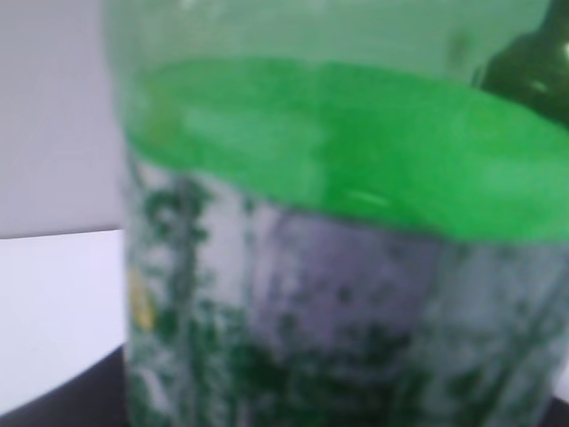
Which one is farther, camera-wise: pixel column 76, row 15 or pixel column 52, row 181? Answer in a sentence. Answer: It's pixel column 52, row 181.
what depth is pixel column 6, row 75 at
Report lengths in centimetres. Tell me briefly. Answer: 28.4 cm or so.
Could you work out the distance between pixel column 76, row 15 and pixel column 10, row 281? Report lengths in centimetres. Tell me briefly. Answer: Somewhere around 17.0 cm.
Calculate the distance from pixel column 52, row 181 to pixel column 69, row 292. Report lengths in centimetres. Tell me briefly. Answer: Around 10.8 cm, point to point.
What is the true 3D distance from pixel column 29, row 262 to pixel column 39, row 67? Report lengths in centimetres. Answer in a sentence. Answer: It's about 12.7 cm.
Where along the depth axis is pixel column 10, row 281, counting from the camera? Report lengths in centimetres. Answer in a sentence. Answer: It's roughly 26.0 cm from the lens.
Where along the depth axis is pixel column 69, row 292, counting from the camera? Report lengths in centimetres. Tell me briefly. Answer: About 25.8 cm from the camera.
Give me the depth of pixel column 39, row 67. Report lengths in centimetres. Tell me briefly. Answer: 28.8 cm, roughly.
